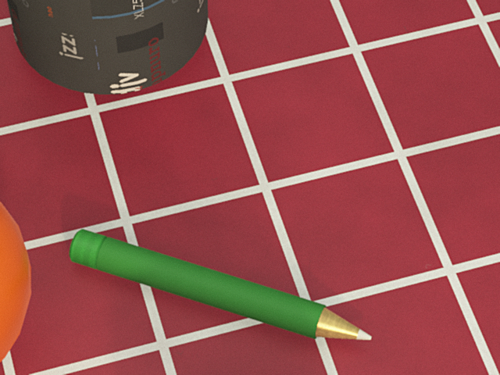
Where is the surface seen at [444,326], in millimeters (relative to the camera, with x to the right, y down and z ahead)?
(66, 47, 517)

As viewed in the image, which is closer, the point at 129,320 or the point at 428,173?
the point at 129,320

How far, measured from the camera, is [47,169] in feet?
1.82

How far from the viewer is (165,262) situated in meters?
0.52

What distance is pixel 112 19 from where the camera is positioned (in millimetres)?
531

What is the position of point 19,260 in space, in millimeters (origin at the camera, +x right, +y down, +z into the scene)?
(-72, 23, 477)

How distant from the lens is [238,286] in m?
0.51

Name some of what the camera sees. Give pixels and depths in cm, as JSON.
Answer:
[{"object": "marker", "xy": [210, 287], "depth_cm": 51.3}]

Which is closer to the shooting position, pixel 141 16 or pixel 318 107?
pixel 141 16

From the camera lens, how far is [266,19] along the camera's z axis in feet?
1.95

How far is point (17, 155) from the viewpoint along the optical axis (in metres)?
0.56

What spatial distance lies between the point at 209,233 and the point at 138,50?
0.233ft

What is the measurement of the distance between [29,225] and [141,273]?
49mm

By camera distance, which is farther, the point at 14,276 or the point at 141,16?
the point at 141,16

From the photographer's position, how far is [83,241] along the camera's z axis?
52.3 cm

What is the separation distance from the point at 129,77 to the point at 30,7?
4.6 cm

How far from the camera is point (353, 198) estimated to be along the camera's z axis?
1.794ft

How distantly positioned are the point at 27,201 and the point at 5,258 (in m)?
0.08
